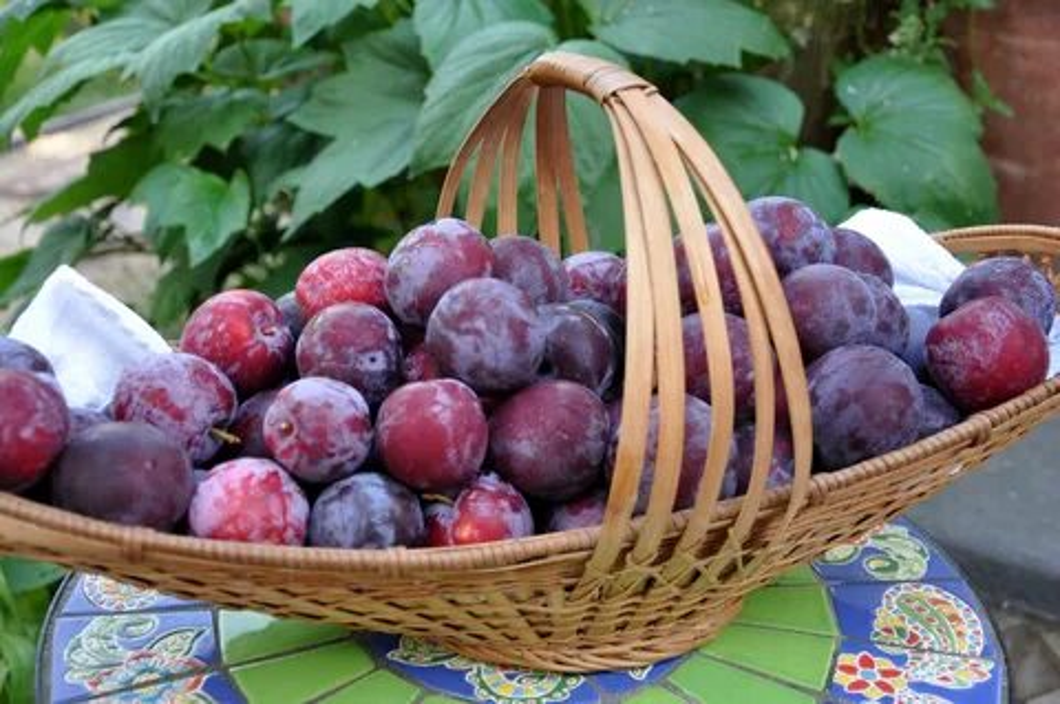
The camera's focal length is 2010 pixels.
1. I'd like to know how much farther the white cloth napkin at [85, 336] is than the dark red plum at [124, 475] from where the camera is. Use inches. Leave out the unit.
4.0
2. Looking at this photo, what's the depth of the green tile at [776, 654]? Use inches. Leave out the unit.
30.9
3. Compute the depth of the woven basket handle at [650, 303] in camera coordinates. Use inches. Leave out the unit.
25.8
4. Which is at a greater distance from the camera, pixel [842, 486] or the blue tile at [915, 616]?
blue tile at [915, 616]
